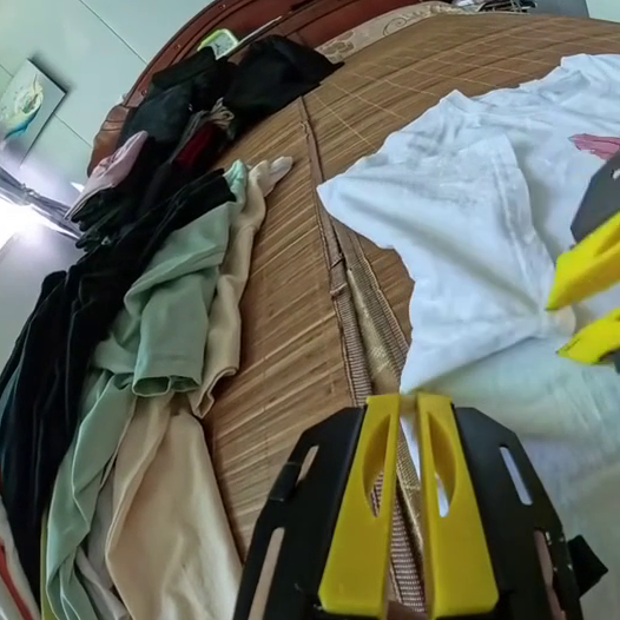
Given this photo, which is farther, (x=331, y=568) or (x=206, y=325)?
(x=206, y=325)

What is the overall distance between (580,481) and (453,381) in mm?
101

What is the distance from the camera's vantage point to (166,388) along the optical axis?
13.23 inches

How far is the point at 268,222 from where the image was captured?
539 millimetres

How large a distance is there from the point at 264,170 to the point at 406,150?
30.3 centimetres

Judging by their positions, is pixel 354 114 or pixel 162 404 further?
pixel 354 114

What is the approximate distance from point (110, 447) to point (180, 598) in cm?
17.1

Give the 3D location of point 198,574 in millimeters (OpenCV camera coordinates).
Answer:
(-111, 207, 219)

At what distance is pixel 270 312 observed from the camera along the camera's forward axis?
1.232 feet

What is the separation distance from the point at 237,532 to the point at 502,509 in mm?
244

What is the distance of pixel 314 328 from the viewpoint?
30.9 centimetres

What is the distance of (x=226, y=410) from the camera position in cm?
33.2

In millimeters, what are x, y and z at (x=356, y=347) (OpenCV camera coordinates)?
(36, 28, 260)

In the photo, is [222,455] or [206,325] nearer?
[222,455]

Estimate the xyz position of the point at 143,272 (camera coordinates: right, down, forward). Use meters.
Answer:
(-0.237, -0.063, 0.466)

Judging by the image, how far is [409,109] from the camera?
21.25 inches

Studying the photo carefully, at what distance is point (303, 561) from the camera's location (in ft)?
0.191

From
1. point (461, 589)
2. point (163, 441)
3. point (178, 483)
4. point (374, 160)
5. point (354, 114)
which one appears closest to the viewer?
point (461, 589)

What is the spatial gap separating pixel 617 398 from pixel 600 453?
3.3 centimetres

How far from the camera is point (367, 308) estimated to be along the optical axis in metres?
0.278

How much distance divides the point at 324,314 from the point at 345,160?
0.316 metres

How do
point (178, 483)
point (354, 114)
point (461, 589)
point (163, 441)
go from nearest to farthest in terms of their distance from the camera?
point (461, 589) → point (178, 483) → point (163, 441) → point (354, 114)

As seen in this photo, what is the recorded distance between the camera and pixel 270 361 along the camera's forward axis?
1.068 feet
